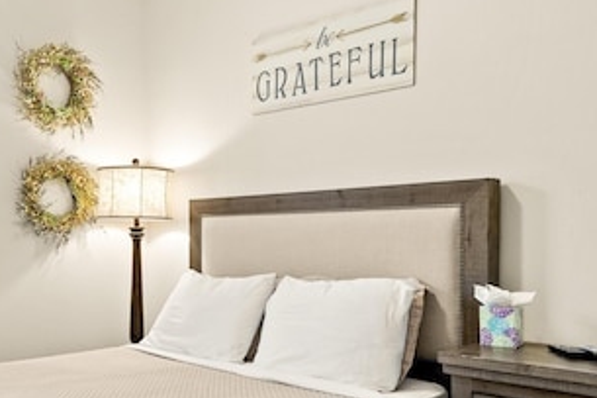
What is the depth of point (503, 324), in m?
2.152
